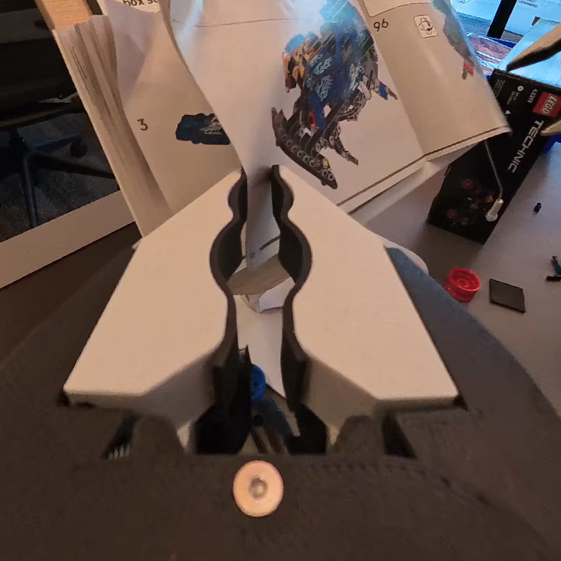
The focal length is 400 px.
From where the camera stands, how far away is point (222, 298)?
82 millimetres

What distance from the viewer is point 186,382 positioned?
0.070 metres

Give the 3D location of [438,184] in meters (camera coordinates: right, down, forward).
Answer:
(0.221, -0.142, 0.558)

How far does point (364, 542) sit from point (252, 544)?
0.013 metres

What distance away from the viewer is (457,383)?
0.071 m

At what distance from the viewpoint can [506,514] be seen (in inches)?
2.13

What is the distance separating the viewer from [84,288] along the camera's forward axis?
0.273 feet

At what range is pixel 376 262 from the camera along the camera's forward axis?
9.2cm

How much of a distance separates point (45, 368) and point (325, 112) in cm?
16.2

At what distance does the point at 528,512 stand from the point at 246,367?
286 mm

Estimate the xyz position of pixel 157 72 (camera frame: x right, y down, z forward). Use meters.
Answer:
(-0.053, -0.090, 0.155)

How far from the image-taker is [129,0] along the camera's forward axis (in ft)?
0.542

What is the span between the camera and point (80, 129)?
1813 millimetres

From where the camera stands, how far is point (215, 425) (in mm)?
315

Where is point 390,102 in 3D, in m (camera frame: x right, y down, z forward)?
(0.067, -0.111, 0.232)

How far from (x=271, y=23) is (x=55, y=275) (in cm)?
34.6
